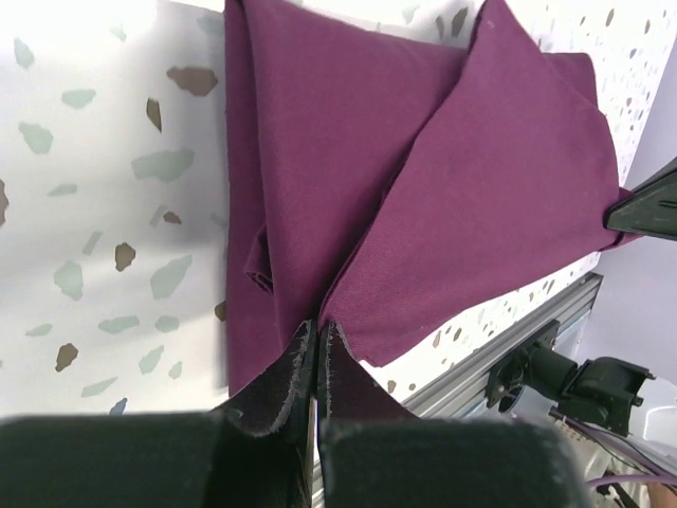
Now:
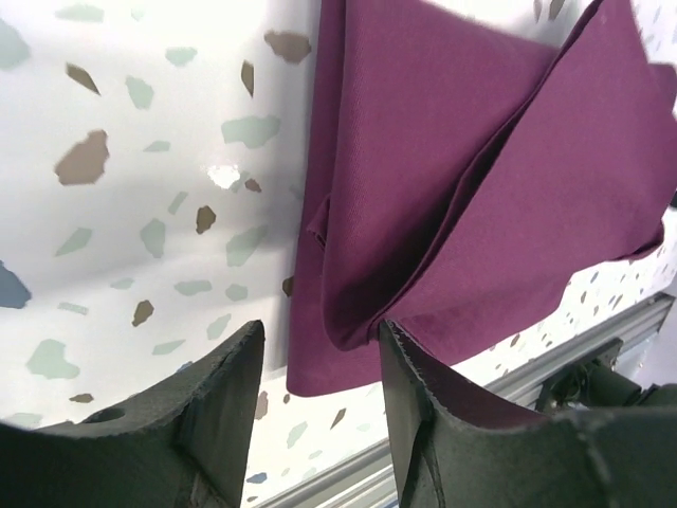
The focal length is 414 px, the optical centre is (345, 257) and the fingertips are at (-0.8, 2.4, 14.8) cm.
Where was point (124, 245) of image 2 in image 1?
[36, 291]
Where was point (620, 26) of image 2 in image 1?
[509, 29]
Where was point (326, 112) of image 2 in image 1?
[239, 142]
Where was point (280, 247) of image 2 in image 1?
[208, 273]
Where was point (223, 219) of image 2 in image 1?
[144, 254]
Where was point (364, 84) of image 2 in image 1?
[280, 114]
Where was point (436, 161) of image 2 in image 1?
[361, 182]
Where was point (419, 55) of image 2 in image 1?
[331, 81]
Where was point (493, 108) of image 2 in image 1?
[409, 124]
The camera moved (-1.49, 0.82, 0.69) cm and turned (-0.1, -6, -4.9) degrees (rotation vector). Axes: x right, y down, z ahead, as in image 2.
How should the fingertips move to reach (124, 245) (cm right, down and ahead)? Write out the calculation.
Same point in image 1: (36, 291)
Lens distortion: small
With the camera's turn undone = (36, 291) rotated by (0.1, 6, 4.9) degrees = (97, 265)
Disparity in x = 97 - 124 = -27 px
Pixels from centre = 97 - 345 = -248 px
Depth = (focal length * move right - pixels from centre * move ahead) / disparity = (414 * (-1.49) - (-248) * 0.69) / (-27) = (-616.86 - (-171.12)) / (-27) = -445.74 / (-27) = 16.5 cm
Right of the camera = (x - centre x) * depth / focal length = (124 - 345) * 16.5 / 414 = -8.8 cm
Down from the camera = (y - centre y) * depth / focal length = (245 - 257) * 16.5 / 414 = -0.5 cm
From the fingertips = (right, down, depth) - fingertips = (-8.8, -0.5, 16.5) - (-0.8, 2.4, 14.8) = (-8.0, -2.9, 1.7) cm
Is that point where the fingertips would close? no
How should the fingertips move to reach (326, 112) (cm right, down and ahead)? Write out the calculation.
Same point in image 1: (239, 142)
Lens distortion: small
With the camera's turn undone = (239, 142) rotated by (0.1, 6, 4.9) degrees = (294, 137)
Disparity in x = 294 - 326 = -32 px
Pixels from centre = 294 - 345 = -51 px
Depth = (focal length * move right - pixels from centre * move ahead) / disparity = (414 * (-1.49) - (-51) * 0.69) / (-32) = (-616.86 - (-35.19)) / (-32) = -581.67 / (-32) = 18.2 cm
Right of the camera = (x - centre x) * depth / focal length = (326 - 345) * 18.2 / 414 = -0.8 cm
Down from the camera = (y - centre y) * depth / focal length = (112 - 257) * 18.2 / 414 = -6.4 cm
From the fingertips = (right, down, depth) - fingertips = (-0.8, -6.4, 18.2) - (-0.8, 2.4, 14.8) = (0.0, -8.8, 3.4) cm
Is that point where the fingertips would close? no
